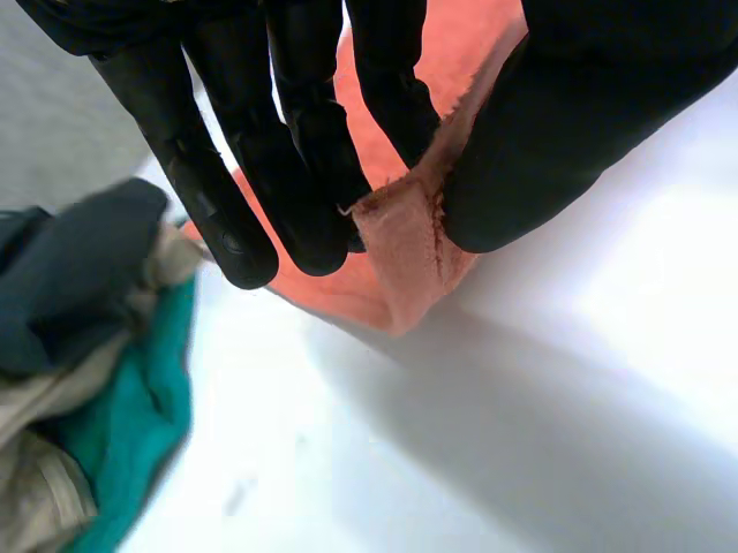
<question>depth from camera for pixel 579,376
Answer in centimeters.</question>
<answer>~19.5cm.</answer>
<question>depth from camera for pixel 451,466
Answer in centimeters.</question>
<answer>~20.4cm.</answer>
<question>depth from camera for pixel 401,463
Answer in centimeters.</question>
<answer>~21.6cm.</answer>
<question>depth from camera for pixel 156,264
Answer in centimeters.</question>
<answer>~38.7cm.</answer>
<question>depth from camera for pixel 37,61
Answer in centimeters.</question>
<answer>~58.7cm.</answer>
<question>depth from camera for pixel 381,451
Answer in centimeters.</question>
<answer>~22.5cm.</answer>
